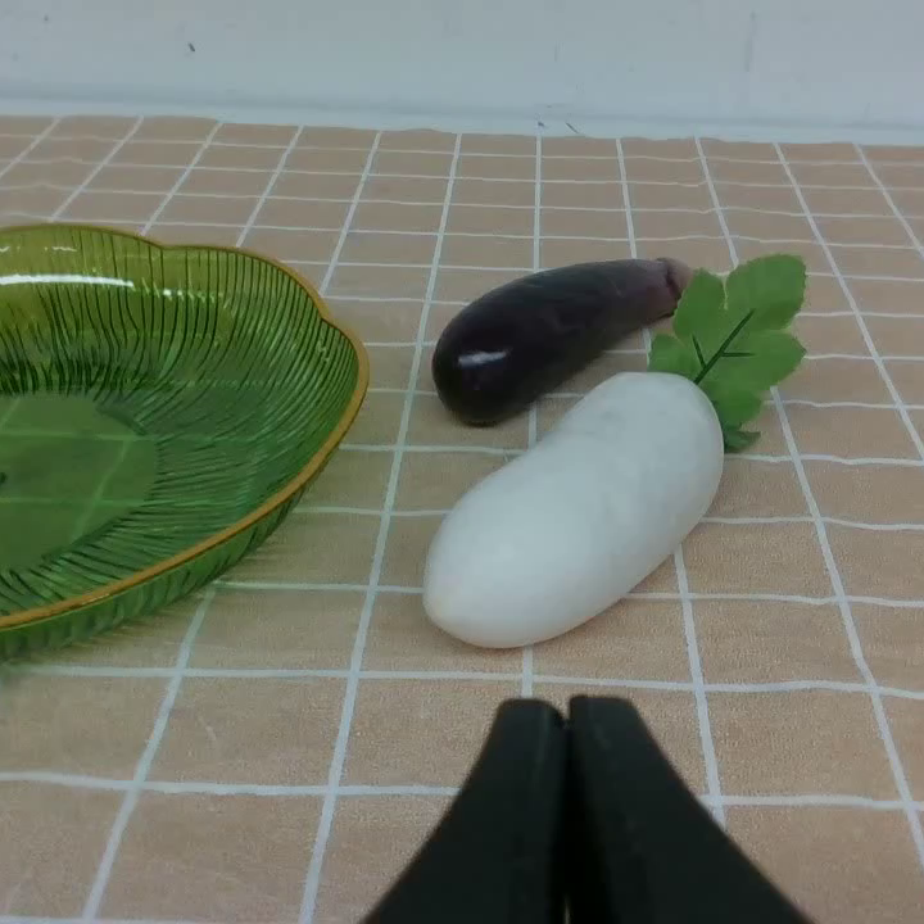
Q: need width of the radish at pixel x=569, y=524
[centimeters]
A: ~5.2 cm.
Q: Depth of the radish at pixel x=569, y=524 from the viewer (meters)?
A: ~0.315 m.
